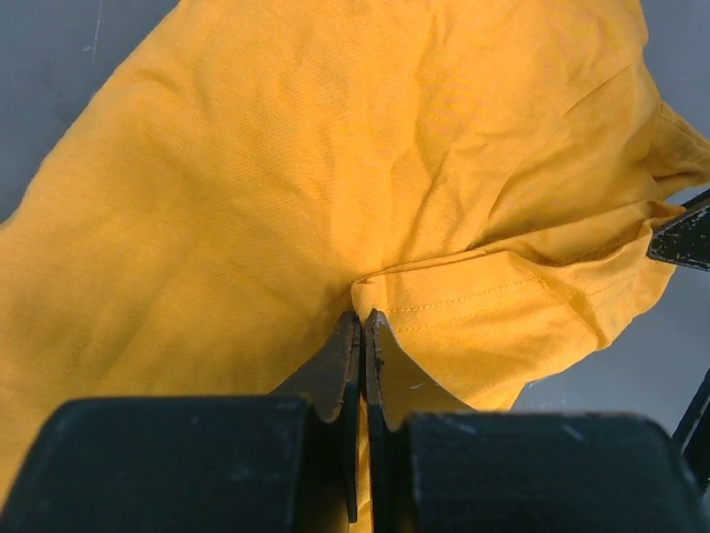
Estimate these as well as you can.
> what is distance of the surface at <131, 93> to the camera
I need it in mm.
114 millimeters
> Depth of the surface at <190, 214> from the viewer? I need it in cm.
12.4 centimeters
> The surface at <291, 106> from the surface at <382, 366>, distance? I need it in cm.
8.4 centimeters
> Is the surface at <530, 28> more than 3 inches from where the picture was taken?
yes
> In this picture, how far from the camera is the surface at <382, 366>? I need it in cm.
9.5 centimeters
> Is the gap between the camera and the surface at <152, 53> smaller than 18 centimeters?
yes
